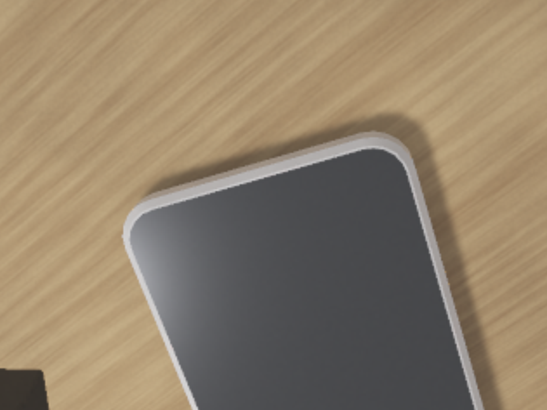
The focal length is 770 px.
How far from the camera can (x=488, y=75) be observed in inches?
6.43

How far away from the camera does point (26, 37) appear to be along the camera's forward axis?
170mm

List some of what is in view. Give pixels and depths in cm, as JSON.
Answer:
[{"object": "phone", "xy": [316, 327], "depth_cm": 17.9}]

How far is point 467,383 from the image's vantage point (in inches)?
7.09

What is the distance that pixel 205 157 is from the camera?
0.176m

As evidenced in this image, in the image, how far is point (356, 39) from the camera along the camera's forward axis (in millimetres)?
163

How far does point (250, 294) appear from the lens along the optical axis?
0.177m
